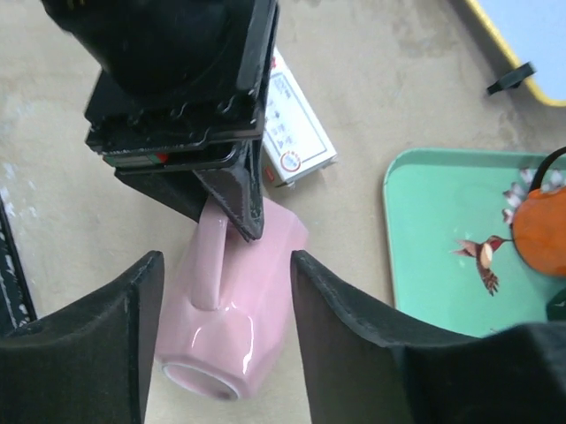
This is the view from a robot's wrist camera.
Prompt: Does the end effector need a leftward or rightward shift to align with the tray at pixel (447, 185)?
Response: Right.

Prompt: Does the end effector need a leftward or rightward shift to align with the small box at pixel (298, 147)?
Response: Right.

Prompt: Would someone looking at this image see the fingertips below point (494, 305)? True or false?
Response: False.

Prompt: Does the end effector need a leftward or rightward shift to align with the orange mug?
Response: Right.

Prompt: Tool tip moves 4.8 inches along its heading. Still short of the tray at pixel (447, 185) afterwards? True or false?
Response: True.

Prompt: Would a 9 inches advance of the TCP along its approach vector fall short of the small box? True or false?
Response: False.

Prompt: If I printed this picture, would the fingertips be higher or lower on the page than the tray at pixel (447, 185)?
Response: Lower.

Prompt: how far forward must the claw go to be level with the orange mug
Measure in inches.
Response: 5.1 inches.

